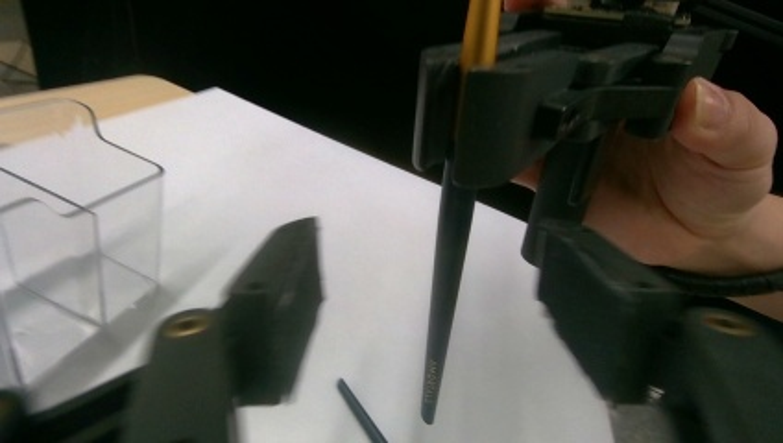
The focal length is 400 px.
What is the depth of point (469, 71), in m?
0.072
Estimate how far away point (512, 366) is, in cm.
29.6
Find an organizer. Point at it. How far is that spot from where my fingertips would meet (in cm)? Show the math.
Where the fingertips would meet: at (425, 248), depth ≈ 11.4 cm
Organizer: at (80, 187), depth ≈ 22.2 cm
Ahead = object depth - fingertip depth = 22.2 - 11.4 = 10.8 cm
Right of the fingertips ≈ -18.3 cm
Down from the fingertips ≈ -2.7 cm
Distance = √(ahead² + right² + down²) = √(10.8² + (-18.3)² + (-2.7)²) = 21.4 cm
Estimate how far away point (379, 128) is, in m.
0.865
